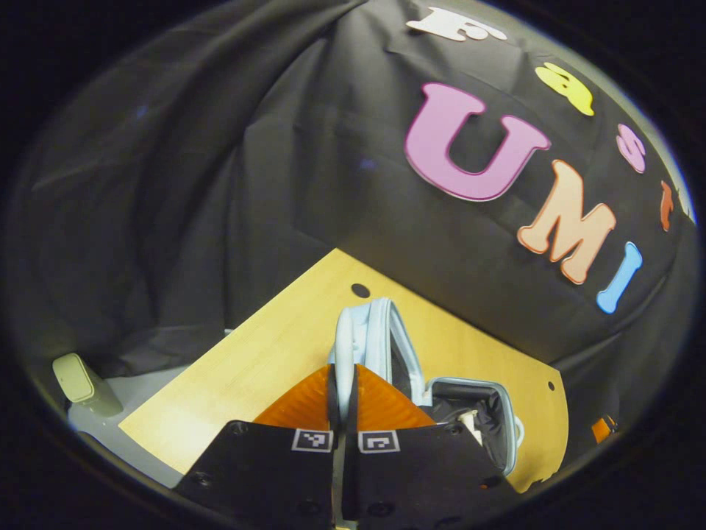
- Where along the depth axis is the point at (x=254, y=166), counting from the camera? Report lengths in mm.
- ~593 mm
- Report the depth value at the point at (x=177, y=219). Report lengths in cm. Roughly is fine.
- ~50 cm
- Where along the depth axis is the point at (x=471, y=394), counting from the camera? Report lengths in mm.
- ~356 mm
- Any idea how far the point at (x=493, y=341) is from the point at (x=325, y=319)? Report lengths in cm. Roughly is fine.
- ~56 cm
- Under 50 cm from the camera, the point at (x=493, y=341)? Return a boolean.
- false
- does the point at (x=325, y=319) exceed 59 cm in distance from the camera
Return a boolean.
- false
